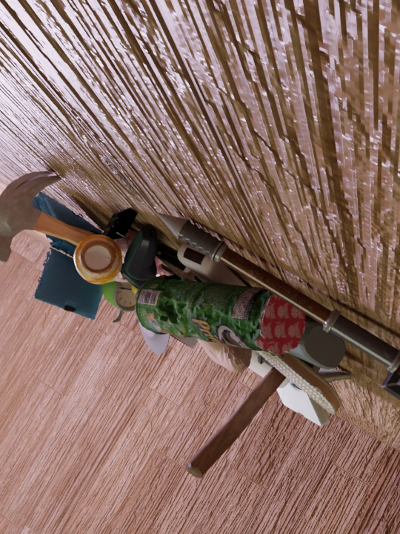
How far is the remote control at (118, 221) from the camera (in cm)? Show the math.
Edge pixels: (129, 207), (113, 239)
Physical size across the view ≈ 4.6 cm
Size in pixels = √((129 − 113)² + (239 − 207)²) = 36 px
Focal length ≈ 680 px
Depth = focal length × physical size ÷ size in pixels = 680 × 4.6 ÷ 36 = 86.9 cm
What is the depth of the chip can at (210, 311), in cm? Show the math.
Edge pixels: (136, 298), (304, 327)
Physical size across the view ≈ 19.9 cm
Size in pixels = √((304 − 136)² + (327 − 298)²) = 170 px
Depth = focal length × physical size ÷ size in pixels = 680 × 19.9 ÷ 170 = 79.6 cm
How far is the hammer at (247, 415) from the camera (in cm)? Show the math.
Edge pixels: (280, 374), (192, 476)
Physical size across the view ≈ 19.7 cm
Size in pixels = √((280 − 192)² + (476 − 374)²) = 135 px
Depth = focal length × physical size ÷ size in pixels = 680 × 19.7 ÷ 135 = 99.2 cm
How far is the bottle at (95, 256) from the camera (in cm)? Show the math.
Edge pixels: (98, 234), (98, 284)
Physical size across the view ≈ 6.8 cm
Size in pixels = 284 − 234 = 50 px
Depth = focal length × physical size ÷ size in pixels = 680 × 6.8 ÷ 50 = 92.5 cm
